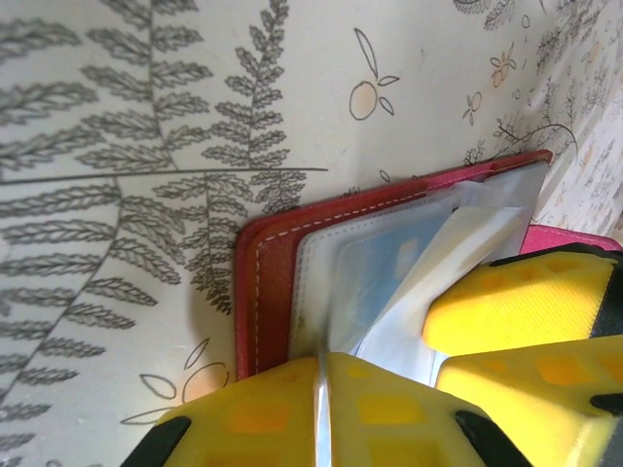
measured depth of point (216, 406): 7 centimetres
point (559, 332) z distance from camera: 13 centimetres
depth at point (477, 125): 12 centimetres
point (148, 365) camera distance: 7 centimetres
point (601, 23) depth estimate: 17 centimetres
